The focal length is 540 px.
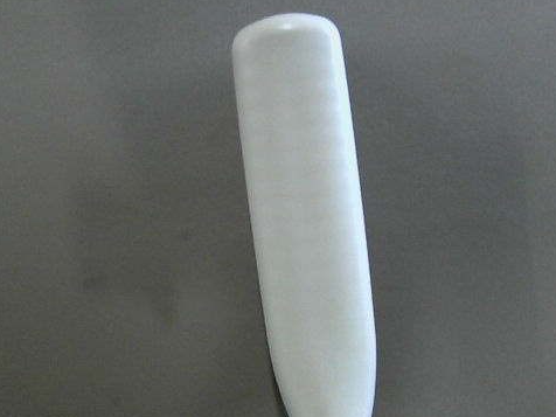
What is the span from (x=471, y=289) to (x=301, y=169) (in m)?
0.106

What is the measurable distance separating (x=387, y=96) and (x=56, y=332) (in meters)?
0.189

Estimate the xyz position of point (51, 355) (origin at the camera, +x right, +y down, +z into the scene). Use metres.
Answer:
(-0.107, 0.070, 0.255)

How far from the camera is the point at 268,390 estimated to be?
0.821 ft

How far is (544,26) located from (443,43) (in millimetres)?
45

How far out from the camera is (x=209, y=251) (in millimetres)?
250

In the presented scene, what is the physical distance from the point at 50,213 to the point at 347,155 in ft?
0.469

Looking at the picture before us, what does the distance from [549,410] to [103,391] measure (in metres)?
0.207

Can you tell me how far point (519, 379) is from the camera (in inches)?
9.68

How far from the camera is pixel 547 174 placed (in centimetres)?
24.3

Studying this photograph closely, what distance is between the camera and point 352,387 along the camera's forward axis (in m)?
0.200

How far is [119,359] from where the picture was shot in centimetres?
25.3

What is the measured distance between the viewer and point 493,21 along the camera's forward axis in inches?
9.52

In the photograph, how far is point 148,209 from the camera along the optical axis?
25.1 centimetres

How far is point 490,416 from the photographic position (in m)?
0.247

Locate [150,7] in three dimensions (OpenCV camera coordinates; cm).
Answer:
(-5.9, -9.2, 24.8)

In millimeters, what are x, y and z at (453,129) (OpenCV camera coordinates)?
(79, -36, 244)

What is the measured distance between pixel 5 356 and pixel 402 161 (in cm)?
20.8
